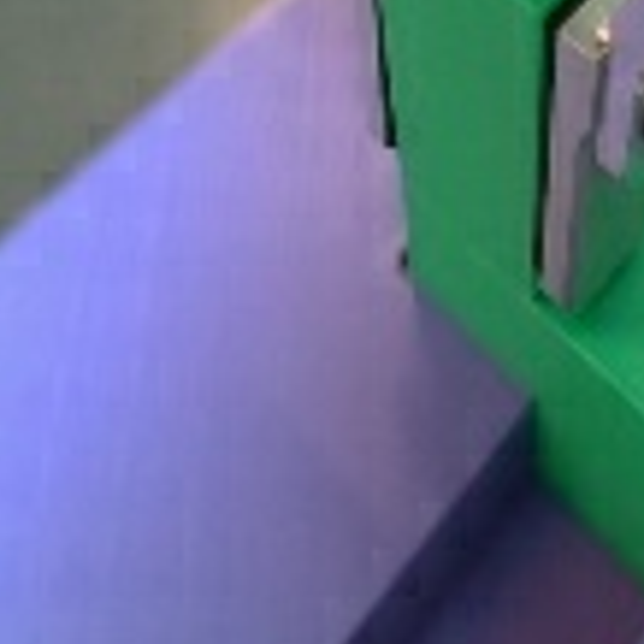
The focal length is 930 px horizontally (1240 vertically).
sensor-to-point [511, 333] distance: 6.1 inches
more distant of point [73, 516] / point [641, 180]: Point [73, 516]
more distant of point [469, 463] / point [168, 310]: Point [168, 310]
range to point [481, 298]: 6.2 inches
point [540, 416] depth from viewpoint: 6.3 inches
